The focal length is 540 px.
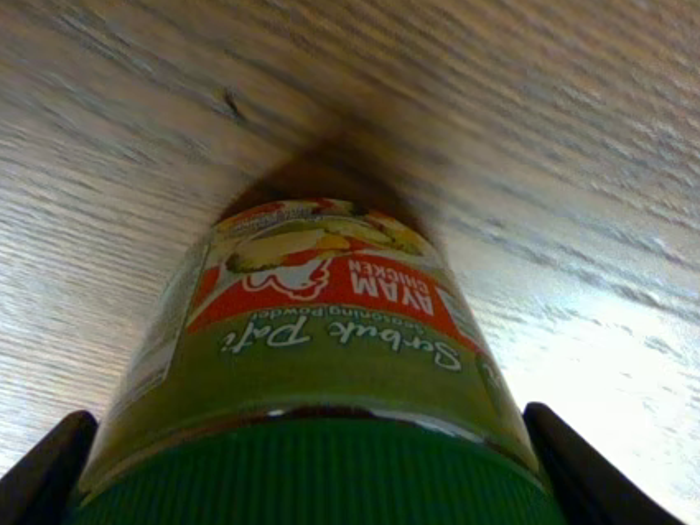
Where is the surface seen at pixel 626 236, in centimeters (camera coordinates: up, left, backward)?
(0.6, -5.8, -11.3)

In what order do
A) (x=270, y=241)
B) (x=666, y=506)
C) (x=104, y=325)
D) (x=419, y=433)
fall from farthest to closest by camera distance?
1. (x=666, y=506)
2. (x=104, y=325)
3. (x=270, y=241)
4. (x=419, y=433)

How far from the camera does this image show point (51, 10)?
0.088m

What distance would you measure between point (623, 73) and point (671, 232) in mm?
38

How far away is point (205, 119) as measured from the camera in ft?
0.324

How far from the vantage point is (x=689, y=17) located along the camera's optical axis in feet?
0.299

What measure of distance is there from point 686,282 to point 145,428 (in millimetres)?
115

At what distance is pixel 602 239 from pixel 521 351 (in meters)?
0.033

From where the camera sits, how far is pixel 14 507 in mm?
64

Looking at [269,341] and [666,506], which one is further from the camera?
[666,506]

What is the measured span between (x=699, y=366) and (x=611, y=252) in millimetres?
44

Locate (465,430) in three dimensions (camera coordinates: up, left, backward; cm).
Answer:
(-2.0, -1.4, -6.4)

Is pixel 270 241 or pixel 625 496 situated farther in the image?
pixel 270 241

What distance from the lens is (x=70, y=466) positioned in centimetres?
7.5

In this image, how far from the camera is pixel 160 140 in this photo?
0.330 ft

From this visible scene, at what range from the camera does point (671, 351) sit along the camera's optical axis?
130 millimetres

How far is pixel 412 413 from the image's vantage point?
6.3 centimetres

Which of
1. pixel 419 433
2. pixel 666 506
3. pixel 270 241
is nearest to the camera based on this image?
pixel 419 433

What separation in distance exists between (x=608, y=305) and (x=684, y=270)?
0.017 m

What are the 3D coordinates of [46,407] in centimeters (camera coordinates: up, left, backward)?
(-3.7, 7.8, -13.6)

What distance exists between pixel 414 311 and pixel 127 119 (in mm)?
64

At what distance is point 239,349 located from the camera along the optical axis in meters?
0.069
